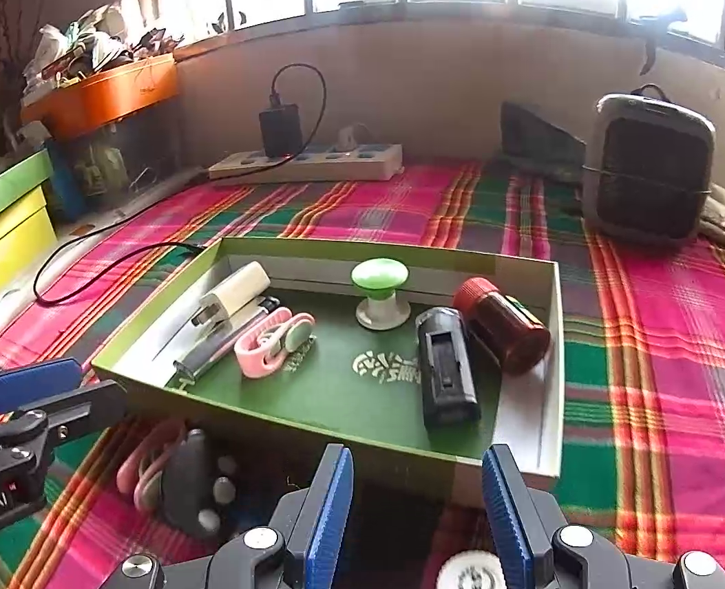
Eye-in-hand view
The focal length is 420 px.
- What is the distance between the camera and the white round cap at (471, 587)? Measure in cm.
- 11.3 cm
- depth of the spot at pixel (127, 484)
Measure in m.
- 0.168 m
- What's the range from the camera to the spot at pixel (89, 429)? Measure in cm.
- 13.6 cm
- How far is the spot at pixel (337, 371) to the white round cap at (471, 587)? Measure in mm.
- 139 mm
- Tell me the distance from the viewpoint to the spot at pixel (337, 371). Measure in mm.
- 231 mm
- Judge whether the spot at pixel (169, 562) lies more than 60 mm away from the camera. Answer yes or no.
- Yes
